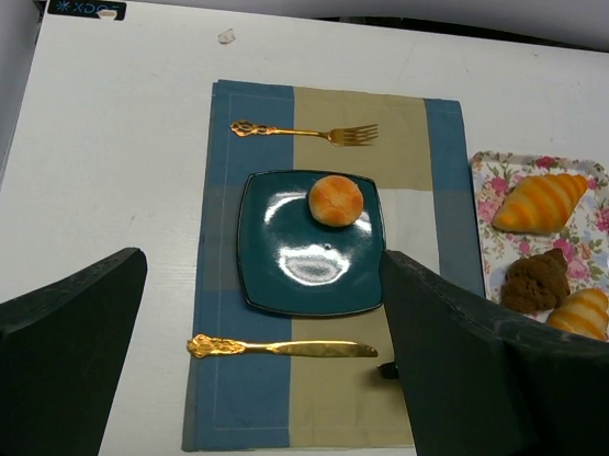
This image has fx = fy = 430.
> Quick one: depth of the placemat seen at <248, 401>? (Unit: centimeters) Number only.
48.5
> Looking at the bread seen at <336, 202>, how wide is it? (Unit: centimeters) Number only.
6.6
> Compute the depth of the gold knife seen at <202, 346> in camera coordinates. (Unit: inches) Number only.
19.6
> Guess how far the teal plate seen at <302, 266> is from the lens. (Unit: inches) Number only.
20.5
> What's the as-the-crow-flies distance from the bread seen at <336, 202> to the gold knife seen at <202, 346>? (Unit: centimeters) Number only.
23.3
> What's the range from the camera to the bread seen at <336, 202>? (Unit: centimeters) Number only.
52.6
